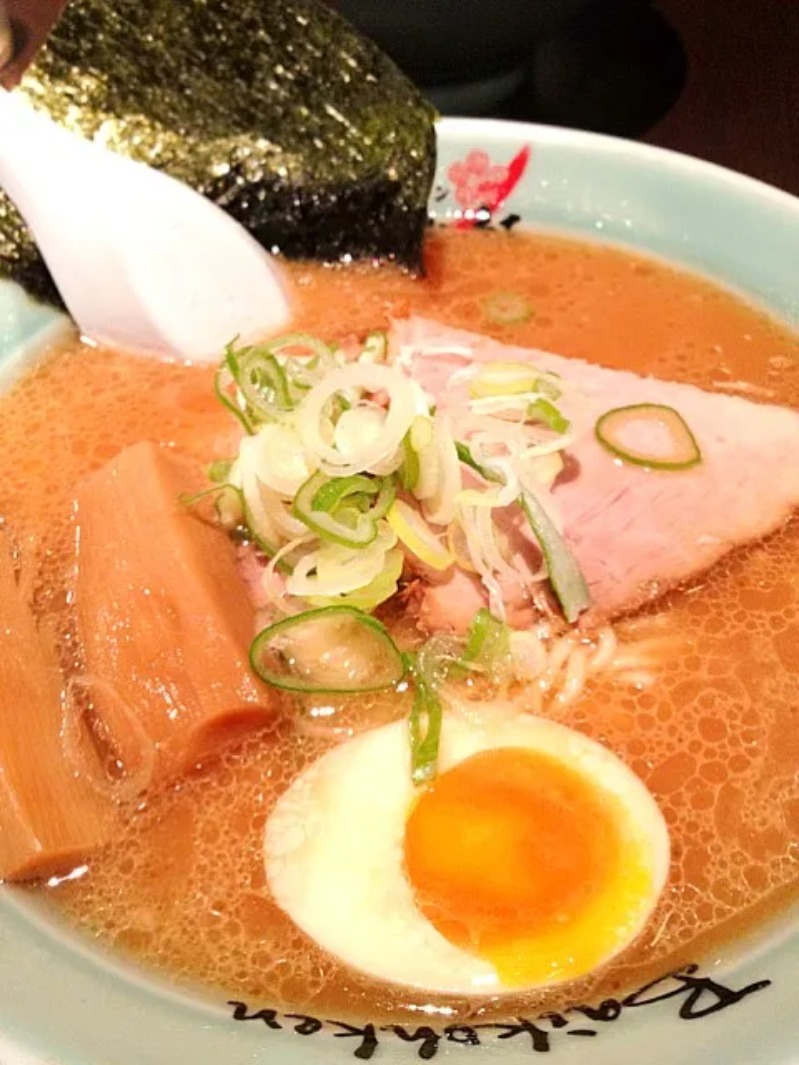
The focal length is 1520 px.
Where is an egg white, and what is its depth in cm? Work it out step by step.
Location: (368, 846)
Opposite edges: (272, 889), (638, 779)
Span in the image = sqrt((638 - 272)^2 + (889 - 779)^2) = 382 px
Real span: about 5.0 cm
Distance from the camera = focal length * real span / span in the image = 1520 * 5.0 / 382 = 19.9 cm
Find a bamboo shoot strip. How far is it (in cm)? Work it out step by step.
Location: (163, 616)
Opposite edges: (130, 450), (190, 766)
Span in the image = sqrt((190 - 130)^2 + (766 - 450)^2) = 322 px
Real span: about 4.5 cm
Distance from the camera = focal length * real span / span in the image = 1520 * 4.5 / 322 = 21.2 cm
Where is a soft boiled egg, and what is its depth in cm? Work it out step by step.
Location: (468, 854)
Opposite edges: (265, 857), (668, 854)
Span in the image = sqrt((668 - 265)^2 + (857 - 854)^2) = 403 px
Real span: about 5.2 cm
Distance from the camera = focal length * real span / span in the image = 1520 * 5.2 / 403 = 19.6 cm
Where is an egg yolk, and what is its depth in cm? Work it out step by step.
Location: (525, 864)
Opposite edges: (428, 787), (621, 939)
Span in the image = sqrt((621 - 428)^2 + (939 - 787)^2) = 246 px
Real span: about 3.1 cm
Distance from the camera = focal length * real span / span in the image = 1520 * 3.1 / 246 = 19.2 cm
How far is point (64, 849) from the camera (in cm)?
19.7
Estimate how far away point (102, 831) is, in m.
0.203
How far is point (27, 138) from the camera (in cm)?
27.3
